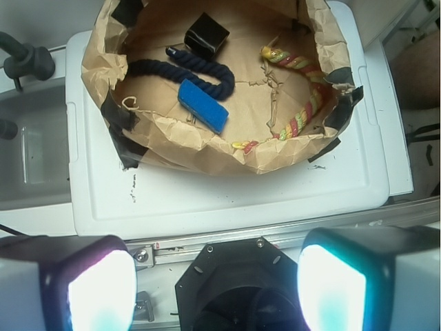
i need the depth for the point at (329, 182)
0.292 meters
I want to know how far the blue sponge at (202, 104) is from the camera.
0.277 meters
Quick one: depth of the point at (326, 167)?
0.293 meters
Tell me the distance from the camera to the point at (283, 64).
0.287 meters
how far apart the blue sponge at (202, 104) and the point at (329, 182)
0.193 meters
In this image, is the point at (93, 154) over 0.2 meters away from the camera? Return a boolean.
True
